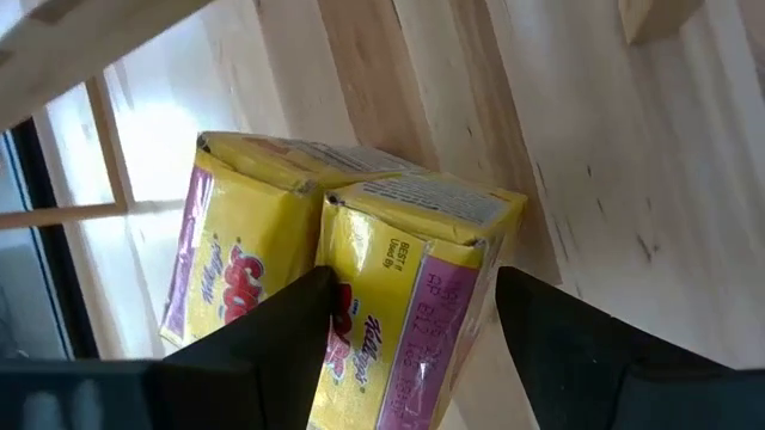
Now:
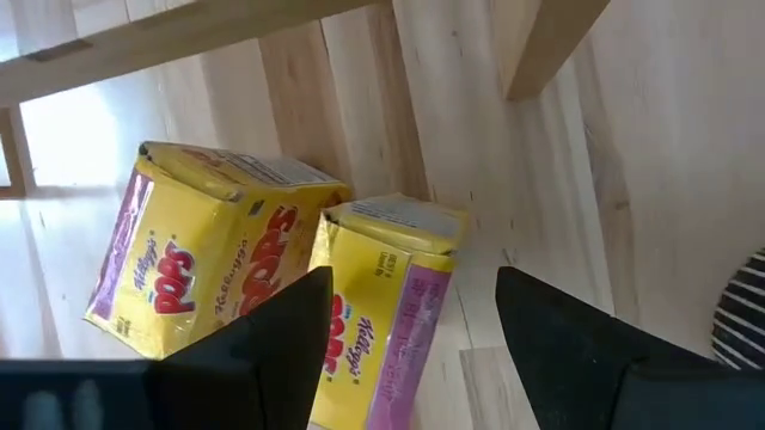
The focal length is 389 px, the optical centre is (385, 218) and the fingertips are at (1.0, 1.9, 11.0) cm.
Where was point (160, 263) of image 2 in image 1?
[227, 271]
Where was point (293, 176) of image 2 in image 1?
[372, 162]
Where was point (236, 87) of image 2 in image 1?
[305, 79]
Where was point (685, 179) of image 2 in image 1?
out of view
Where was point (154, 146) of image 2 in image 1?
[212, 135]
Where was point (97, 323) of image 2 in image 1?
[172, 340]
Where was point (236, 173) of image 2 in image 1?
[305, 160]
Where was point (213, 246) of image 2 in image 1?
[283, 248]
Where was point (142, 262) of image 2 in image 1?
[208, 271]
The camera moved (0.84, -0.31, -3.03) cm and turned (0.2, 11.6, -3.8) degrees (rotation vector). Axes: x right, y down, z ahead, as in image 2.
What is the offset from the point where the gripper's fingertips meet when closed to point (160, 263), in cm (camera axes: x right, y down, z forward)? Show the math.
Same point in image 1: (227, 271)
Lens distortion: small
Corrected for the turn = (227, 271) rotated by (-0.2, -11.6, 3.8) degrees = (122, 264)
Parallax in x = 122 − 160 = -38 px
Pixels from centre = 122 − 385 = -263 px
Depth = (focal length × move right − pixels from centre × move ahead) ÷ parallax = (389 × 0.84 − (-263) × (-3.03)) ÷ (-38) = (326.76 − 796.89) ÷ (-38) = -470.13 ÷ (-38) = 12.4 cm
Right of the camera = (x − centre x) × depth ÷ focal length = (160 − 385) × 12.4 ÷ 389 = -7.2 cm
Down from the camera = (y − centre y) × depth ÷ focal length = (263 − 218) × 12.4 ÷ 389 = 1.4 cm
Offset = (right, down, depth) − fingertips = (-7.2, 1.4, 12.4) − (1.0, 1.9, 11.0) = (-8.2, -0.5, 1.4) cm
Between the fingers? no
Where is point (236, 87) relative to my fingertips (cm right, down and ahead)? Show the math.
Same point in image 1: (305, 79)
Lens distortion: small
Corrected for the turn = (305, 79) rotated by (-0.2, -11.6, 3.8) degrees = (229, 64)
Parallax in y = 64 − 87 = -23 px
Pixels from centre = 64 − 218 = -154 px
Depth = (focal length × move down − pixels from centre × move ahead) ÷ parallax = (389 × (-0.31) − (-154) × (-3.03)) ÷ (-23) = (-120.59 − 466.62) ÷ (-23) = -587.21 ÷ (-23) = 25.5 cm
Right of the camera = (x − centre x) × depth ÷ focal length = (236 − 385) × 25.5 ÷ 389 = -9.8 cm
Down from the camera = (y − centre y) × depth ÷ focal length = (87 − 218) × 25.5 ÷ 389 = -8.6 cm
Offset = (right, down, depth) − fingertips = (-9.8, -8.6, 25.5) − (1.0, 1.9, 11.0) = (-10.8, -10.5, 14.5) cm
Between the fingers? no
